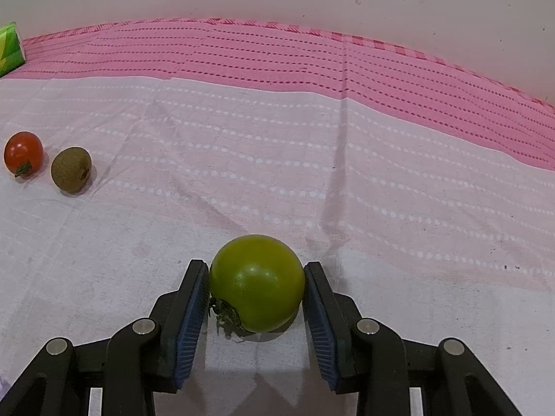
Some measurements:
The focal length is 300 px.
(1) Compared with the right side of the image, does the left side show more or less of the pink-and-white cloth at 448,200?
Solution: less
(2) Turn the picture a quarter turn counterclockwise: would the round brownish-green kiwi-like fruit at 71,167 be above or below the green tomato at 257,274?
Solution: below
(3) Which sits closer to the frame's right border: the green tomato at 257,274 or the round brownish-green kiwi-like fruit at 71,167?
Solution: the green tomato
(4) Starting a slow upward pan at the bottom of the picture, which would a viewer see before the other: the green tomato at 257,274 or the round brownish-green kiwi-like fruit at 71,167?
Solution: the green tomato
